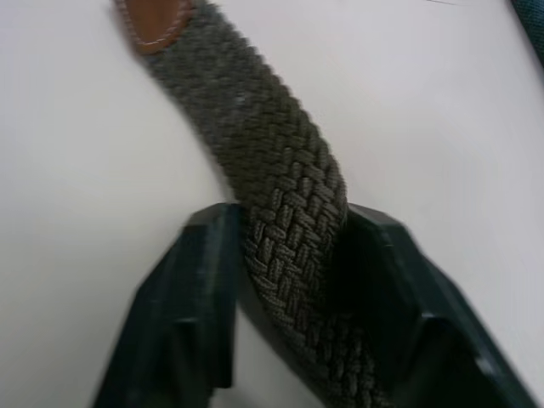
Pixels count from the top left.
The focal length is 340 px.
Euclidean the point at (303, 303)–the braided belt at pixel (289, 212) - 2.1 centimetres
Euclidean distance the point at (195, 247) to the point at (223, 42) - 6.9 centimetres
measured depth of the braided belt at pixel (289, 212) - 7.8 centimetres
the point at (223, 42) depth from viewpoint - 10.1 centimetres
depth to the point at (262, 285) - 7.7 centimetres
